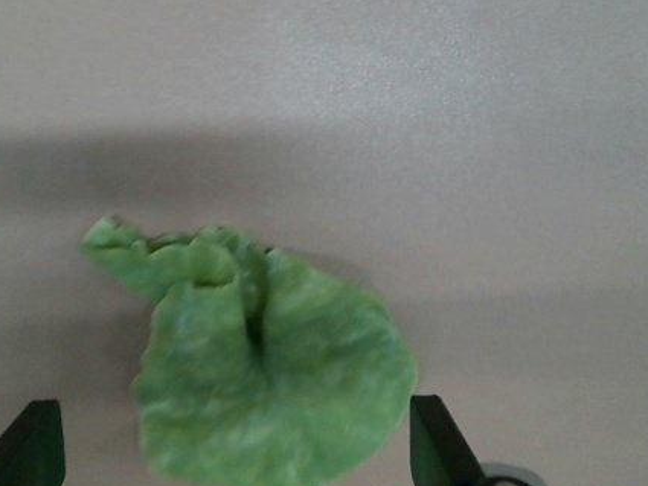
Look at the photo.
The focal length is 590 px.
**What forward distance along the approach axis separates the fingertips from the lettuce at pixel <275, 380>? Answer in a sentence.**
Measured along the approach axis, the fingertips are short of the lettuce at pixel <275, 380> by 0.070 m.

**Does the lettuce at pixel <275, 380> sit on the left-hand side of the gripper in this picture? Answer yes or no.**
No

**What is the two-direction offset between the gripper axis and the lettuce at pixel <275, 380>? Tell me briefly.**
You'd move 0.011 m right and 0.024 m down.

